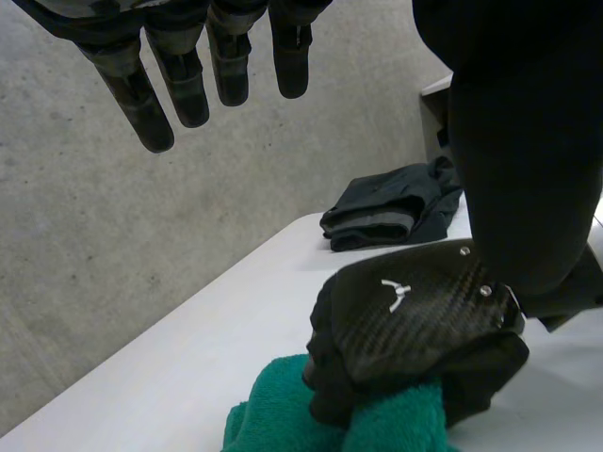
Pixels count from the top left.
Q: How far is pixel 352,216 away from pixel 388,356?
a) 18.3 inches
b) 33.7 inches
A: a
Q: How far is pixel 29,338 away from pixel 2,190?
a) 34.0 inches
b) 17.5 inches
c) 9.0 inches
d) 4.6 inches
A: c
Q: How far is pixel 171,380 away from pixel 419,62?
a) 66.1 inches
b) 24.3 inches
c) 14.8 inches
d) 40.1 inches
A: a
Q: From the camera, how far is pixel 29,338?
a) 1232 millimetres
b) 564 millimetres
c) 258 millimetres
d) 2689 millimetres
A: b
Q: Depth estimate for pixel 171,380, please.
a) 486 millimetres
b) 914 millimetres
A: a
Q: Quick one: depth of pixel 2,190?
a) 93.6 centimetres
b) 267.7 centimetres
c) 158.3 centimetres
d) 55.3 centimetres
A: d
